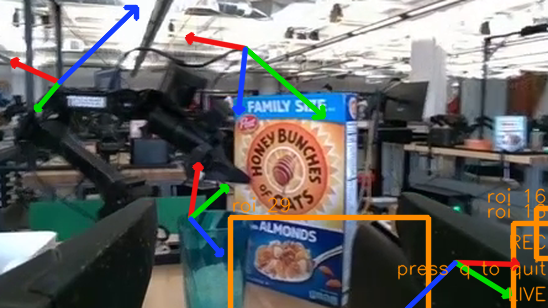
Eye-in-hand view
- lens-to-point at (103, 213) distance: 70.4 centimetres
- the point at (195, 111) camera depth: 67.6 centimetres
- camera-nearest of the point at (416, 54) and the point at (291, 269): The point at (291, 269)
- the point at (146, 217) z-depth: 9.4 centimetres
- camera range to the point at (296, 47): 581.6 centimetres
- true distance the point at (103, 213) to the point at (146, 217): 67.9 centimetres
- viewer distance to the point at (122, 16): 519.6 centimetres
